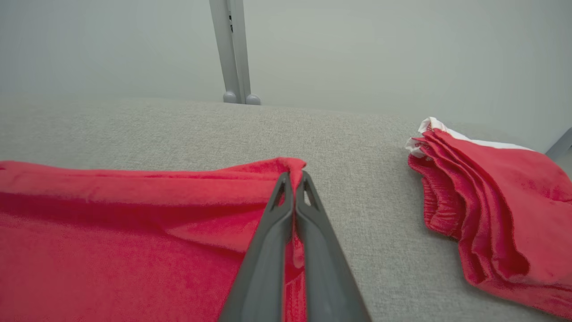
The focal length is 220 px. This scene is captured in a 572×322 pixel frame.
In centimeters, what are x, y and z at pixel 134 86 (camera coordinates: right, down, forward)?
(-45.5, -22.1, 65.2)

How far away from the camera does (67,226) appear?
0.535 feet

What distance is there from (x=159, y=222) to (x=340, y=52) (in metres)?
0.520

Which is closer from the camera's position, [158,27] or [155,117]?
[155,117]

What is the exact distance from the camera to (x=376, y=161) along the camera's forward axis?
9.17 inches

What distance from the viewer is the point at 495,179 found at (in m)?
0.143

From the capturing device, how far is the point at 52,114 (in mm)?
289

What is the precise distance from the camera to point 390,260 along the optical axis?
0.511 ft

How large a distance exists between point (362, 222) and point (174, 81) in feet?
2.140

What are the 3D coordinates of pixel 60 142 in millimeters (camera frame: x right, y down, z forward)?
(-256, -20, 240)

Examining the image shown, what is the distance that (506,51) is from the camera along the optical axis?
18.80 inches

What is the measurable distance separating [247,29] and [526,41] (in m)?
0.633

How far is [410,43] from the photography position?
491 millimetres

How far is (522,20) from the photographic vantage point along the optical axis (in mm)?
434

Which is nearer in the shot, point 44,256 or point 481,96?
point 44,256

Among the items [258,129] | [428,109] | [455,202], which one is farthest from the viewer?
[428,109]

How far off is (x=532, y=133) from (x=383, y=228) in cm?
79.1

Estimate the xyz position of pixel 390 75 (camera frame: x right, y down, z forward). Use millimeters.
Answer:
(262, -210, 543)

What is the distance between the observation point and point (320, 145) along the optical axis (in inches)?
9.91

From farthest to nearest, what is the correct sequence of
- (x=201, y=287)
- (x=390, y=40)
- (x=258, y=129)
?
(x=390, y=40)
(x=258, y=129)
(x=201, y=287)

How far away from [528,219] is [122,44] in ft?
2.662

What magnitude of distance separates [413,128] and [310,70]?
1.109ft

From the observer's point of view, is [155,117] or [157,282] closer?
[157,282]
